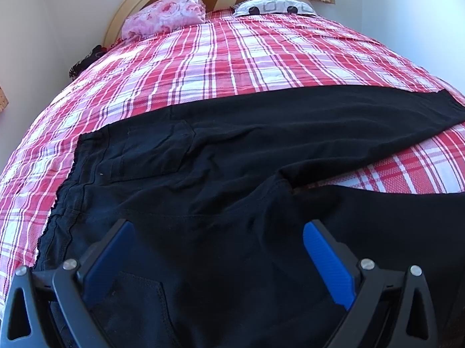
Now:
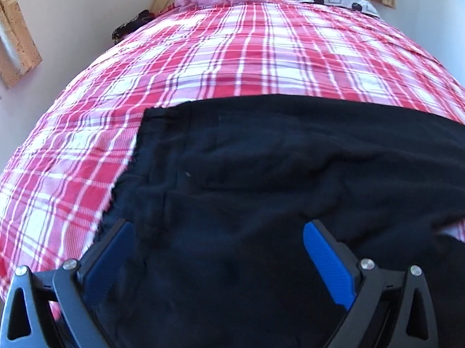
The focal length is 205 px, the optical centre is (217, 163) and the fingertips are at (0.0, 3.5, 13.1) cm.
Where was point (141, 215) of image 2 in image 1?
[71, 204]
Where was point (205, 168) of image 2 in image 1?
[112, 168]
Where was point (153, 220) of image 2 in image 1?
[76, 206]
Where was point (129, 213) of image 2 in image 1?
[65, 204]
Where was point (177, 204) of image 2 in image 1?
[92, 192]
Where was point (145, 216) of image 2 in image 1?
[73, 204]
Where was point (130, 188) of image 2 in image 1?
[67, 188]
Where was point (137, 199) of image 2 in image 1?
[69, 194]
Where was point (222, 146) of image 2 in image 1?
[126, 151]
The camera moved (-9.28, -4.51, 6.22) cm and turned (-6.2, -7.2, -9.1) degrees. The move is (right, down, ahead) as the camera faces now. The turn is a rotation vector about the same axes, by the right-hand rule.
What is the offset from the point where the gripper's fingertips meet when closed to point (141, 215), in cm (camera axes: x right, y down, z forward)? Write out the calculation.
In image 1: (71, 204)
Lens distortion: large, but it has little effect on this depth
With the camera's turn undone = (71, 204) rotated by (6.2, 7.2, 9.1) degrees = (105, 160)
Shift in y = 160 - 215 = -55 px
Pixels from centre = 160 - 163 = -3 px
Depth = (focal length * move down - pixels from centre * move ahead) / shift = (205 * (-4.51) - (-3) * 6.22) / (-55) = (-924.55 - (-18.66)) / (-55) = -905.89 / (-55) = 16.5 cm
Right of the camera ≈ -6.6 cm
Down from the camera ≈ 4.5 cm
Offset = (right, down, depth) - fingertips = (-6.6, 4.5, 16.5) - (0.0, 3.5, 13.1) = (-6.6, 1.0, 3.4) cm
Is that point where the fingertips would close? no
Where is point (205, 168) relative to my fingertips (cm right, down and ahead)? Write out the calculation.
In image 1: (112, 168)
Lens distortion: too large to triangulate
Depth by eye ≈ 19.6 cm
Right of the camera = (x - centre x) * depth / focal length = (205 - 217) * 19.6 / 205 = -1.1 cm
Down from the camera = (y - centre y) * depth / focal length = (168 - 163) * 19.6 / 205 = 0.5 cm
Offset = (right, down, depth) - fingertips = (-1.1, 0.5, 19.6) - (0.0, 3.5, 13.1) = (-1.1, -3.0, 6.5) cm
Is that point where the fingertips would close? no
